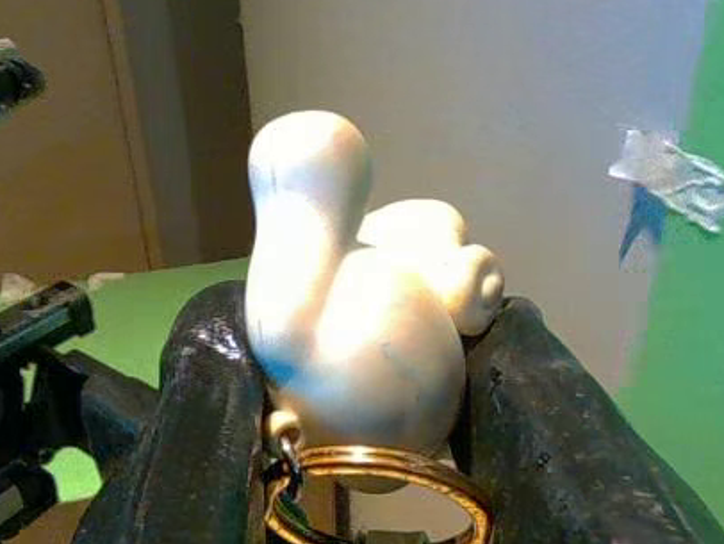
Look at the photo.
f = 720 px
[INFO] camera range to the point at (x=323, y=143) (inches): 3
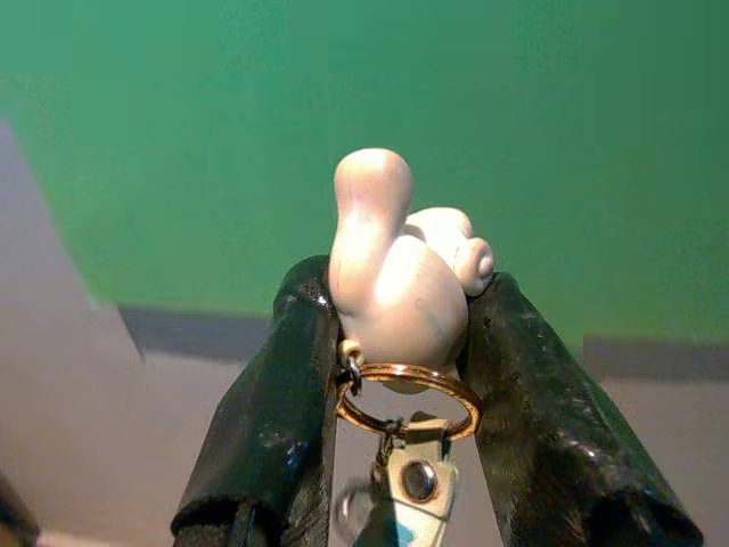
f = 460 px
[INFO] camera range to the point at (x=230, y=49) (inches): 10
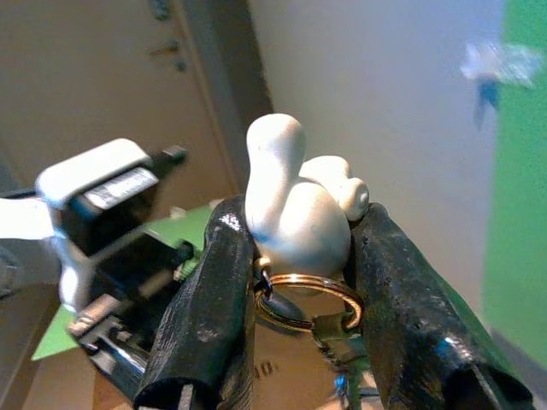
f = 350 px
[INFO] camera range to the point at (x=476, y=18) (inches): 11
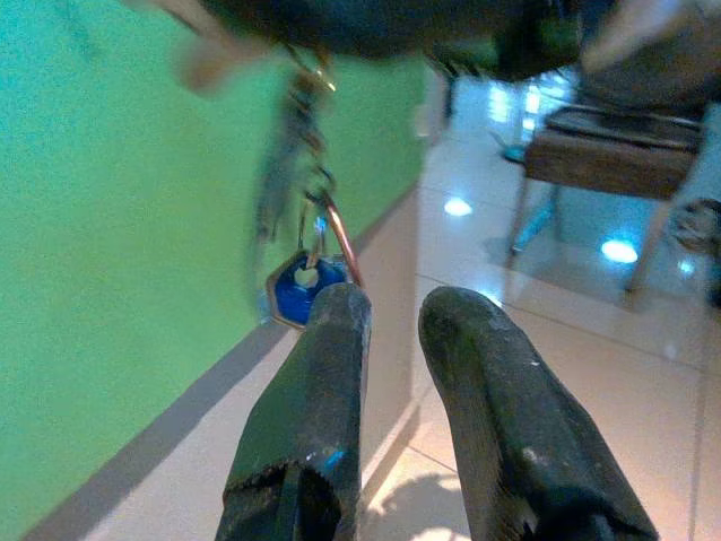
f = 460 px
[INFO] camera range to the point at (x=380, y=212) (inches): 23
